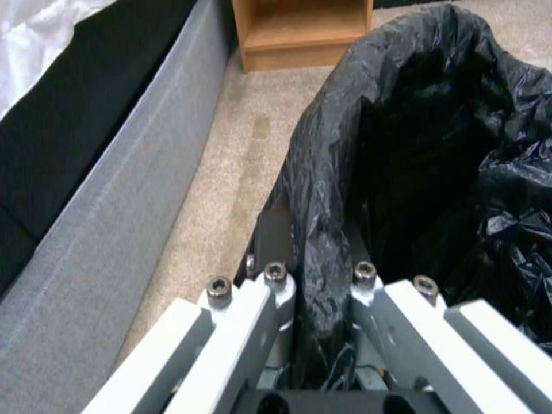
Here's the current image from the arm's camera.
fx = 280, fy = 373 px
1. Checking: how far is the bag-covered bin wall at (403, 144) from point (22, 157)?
43 cm.
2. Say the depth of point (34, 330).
33 cm.
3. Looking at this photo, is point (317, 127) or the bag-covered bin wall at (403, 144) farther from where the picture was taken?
The bag-covered bin wall at (403, 144).
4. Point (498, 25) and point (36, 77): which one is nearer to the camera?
Point (36, 77).
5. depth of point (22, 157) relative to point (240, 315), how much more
26 cm.
